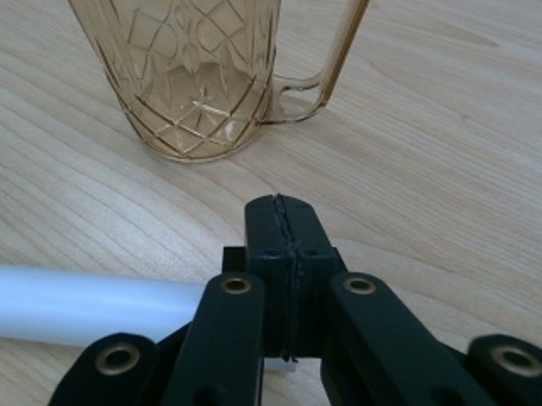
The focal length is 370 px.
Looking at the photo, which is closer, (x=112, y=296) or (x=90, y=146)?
(x=112, y=296)

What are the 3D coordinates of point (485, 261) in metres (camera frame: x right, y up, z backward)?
(0.084, -0.023, -0.151)

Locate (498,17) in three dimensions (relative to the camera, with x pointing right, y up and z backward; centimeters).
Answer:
(13.6, 11.2, -23.0)

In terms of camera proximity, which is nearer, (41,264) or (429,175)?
(41,264)

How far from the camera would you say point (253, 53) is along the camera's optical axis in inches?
5.49

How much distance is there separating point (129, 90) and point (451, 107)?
0.16 metres

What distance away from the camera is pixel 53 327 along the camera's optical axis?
0.11m

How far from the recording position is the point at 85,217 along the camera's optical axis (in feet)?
0.51

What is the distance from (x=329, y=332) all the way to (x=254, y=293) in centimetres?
1.9

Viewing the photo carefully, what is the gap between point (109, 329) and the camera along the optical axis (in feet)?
0.38

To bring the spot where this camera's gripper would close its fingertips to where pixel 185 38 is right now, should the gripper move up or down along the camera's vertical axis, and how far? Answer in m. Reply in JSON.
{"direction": "up", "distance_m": 0.061}

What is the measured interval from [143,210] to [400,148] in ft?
0.40

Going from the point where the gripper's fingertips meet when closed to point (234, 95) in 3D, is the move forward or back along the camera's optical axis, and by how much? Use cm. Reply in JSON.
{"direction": "forward", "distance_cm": 3.7}

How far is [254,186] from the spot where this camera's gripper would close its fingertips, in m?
0.06

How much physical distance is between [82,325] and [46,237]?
5.5 centimetres

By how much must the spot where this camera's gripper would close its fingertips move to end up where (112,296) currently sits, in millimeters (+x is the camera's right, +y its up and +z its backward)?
(-53, -24, -4)

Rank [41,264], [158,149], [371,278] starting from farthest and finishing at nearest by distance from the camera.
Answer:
[158,149] > [41,264] > [371,278]

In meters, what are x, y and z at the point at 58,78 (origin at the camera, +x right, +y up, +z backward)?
(-0.119, 0.070, -0.197)

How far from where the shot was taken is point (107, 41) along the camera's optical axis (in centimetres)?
12.1

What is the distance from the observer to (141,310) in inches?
3.99

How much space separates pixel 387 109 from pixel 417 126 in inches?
0.68

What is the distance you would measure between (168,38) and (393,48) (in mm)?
145

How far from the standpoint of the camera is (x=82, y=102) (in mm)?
189

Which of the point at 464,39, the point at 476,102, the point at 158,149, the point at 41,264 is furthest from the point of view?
the point at 464,39

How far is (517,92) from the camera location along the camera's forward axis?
7.83 inches

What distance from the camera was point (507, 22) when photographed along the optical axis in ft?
0.75

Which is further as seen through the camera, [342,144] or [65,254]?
[342,144]
